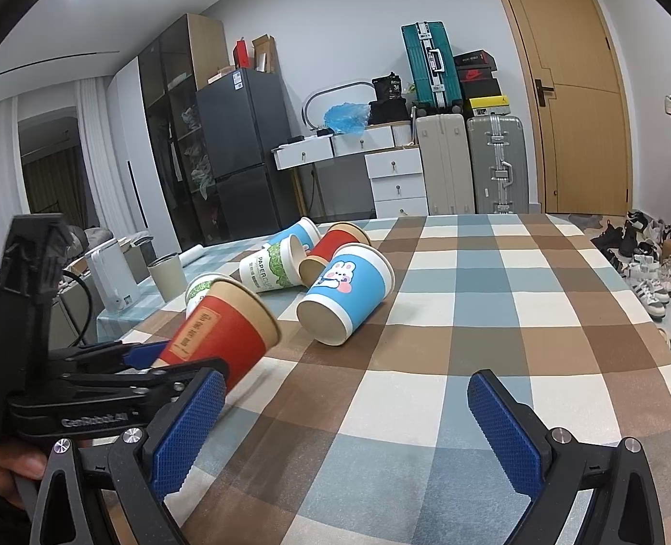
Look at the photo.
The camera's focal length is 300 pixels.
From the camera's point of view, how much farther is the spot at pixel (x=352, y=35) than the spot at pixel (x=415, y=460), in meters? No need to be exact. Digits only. 1.7
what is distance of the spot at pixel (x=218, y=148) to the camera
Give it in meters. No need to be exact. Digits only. 2.2
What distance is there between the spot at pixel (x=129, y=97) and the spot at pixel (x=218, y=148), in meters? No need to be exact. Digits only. 1.7
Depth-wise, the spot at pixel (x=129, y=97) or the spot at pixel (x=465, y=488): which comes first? spot at pixel (x=465, y=488)
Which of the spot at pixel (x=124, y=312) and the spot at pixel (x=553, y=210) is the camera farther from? spot at pixel (x=553, y=210)
